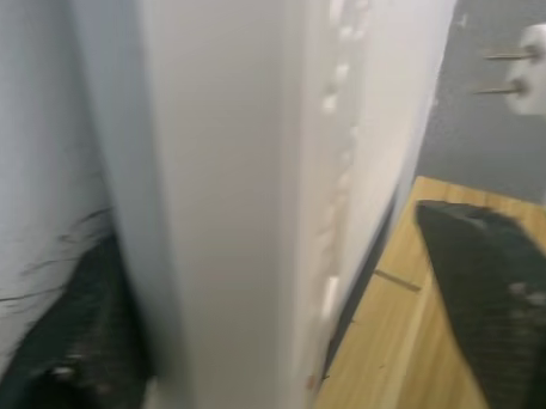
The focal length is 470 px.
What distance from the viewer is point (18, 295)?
76 millimetres

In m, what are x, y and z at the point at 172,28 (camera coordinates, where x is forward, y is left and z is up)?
(0.055, 0.012, 0.021)

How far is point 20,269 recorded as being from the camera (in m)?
0.07

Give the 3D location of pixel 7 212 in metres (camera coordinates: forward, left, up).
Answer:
(0.070, 0.040, -0.001)

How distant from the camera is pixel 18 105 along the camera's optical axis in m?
0.07

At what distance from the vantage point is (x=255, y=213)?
6.6 centimetres

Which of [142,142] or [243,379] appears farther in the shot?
[243,379]

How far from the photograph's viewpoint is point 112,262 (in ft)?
0.25

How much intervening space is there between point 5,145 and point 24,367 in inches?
1.23

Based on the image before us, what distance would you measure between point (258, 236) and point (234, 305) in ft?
0.04

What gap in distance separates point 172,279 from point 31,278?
26mm

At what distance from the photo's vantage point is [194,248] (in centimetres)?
6.7

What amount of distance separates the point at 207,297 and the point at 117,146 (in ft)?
0.09

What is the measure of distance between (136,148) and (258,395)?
0.168 ft

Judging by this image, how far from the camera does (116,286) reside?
0.07 meters

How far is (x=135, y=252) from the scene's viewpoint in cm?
7.1

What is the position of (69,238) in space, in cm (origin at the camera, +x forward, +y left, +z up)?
(8.1, 3.5, -0.6)

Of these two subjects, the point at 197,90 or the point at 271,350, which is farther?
the point at 271,350

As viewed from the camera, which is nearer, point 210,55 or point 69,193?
point 210,55

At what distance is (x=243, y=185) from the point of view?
0.06 metres

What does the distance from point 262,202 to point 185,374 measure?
0.04 metres
